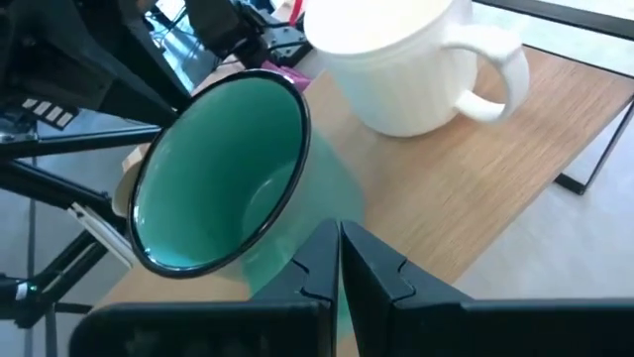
Looking at point (515,29) and point (548,188), the camera sits closer to point (515,29).
In this image, the depth of point (421,30) is roughly 14.1 cm.
Point (158,327) sits 3.4 cm from the camera.
The z-distance from the camera to point (357,291) is 8.3 cm.
Straight-line distance, point (357,291) to point (548,188): 29.5 cm.
